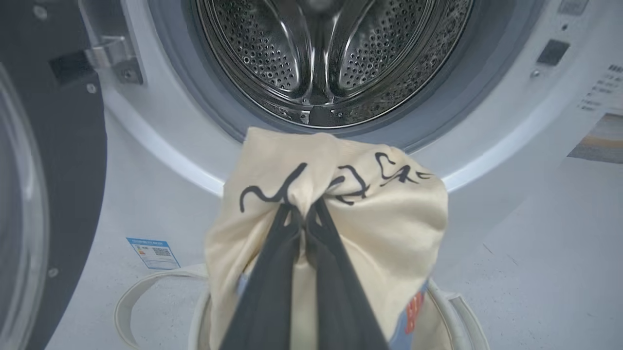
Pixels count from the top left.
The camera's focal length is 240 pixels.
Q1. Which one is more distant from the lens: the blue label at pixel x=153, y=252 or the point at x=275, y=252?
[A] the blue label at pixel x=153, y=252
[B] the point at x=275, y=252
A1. [A]

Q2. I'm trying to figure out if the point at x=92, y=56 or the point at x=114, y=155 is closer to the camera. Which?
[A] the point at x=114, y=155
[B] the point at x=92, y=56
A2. [B]

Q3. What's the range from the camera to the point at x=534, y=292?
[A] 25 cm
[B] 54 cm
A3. [B]

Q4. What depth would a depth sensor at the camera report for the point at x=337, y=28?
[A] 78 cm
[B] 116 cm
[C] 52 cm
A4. [C]

